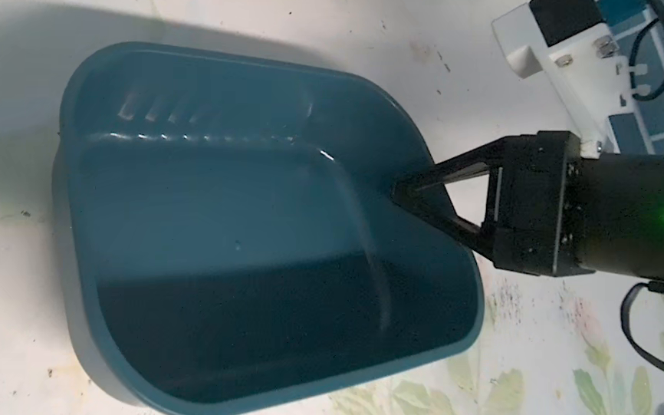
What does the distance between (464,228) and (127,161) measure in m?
0.19

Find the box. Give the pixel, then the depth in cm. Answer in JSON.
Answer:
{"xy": [250, 237], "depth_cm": 32.1}

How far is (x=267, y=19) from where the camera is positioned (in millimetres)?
388

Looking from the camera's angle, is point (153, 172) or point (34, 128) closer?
point (34, 128)

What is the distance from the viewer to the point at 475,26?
1.908 feet

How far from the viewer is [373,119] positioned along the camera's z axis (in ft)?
1.17

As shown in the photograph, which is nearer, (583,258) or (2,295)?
(2,295)

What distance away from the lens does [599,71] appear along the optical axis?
0.33 meters

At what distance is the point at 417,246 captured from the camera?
353mm

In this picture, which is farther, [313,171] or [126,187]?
[313,171]

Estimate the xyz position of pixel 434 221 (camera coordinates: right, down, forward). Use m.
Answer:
(0.054, 0.006, 0.328)

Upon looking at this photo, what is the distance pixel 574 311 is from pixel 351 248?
0.30m

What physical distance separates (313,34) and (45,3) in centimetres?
21.4

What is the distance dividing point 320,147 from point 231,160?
0.235ft

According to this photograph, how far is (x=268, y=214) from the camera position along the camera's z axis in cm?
33.4

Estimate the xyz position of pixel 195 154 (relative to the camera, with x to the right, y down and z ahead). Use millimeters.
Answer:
(-85, -30, 311)

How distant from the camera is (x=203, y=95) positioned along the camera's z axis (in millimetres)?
286

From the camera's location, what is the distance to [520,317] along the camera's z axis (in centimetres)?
51.3
